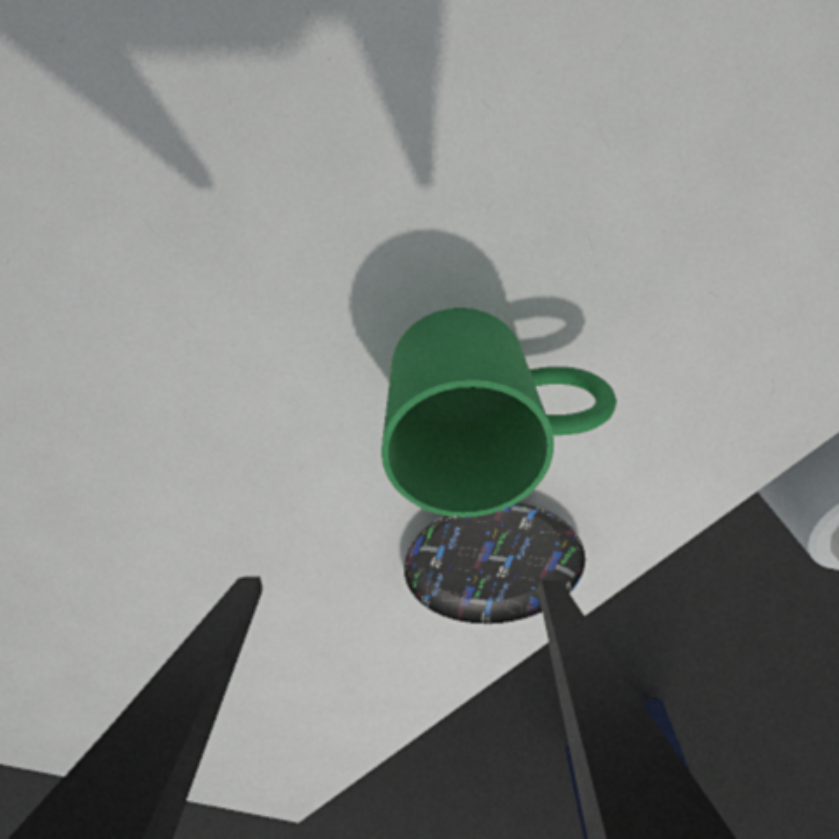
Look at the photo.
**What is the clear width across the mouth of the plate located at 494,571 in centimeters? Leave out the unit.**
13.2

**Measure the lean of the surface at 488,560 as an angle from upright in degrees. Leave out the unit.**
90

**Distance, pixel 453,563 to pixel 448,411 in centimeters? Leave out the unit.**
13.9

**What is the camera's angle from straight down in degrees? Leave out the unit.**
34

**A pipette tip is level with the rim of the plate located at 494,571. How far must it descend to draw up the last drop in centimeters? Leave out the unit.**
1.2

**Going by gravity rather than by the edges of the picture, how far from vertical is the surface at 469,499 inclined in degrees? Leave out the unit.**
0

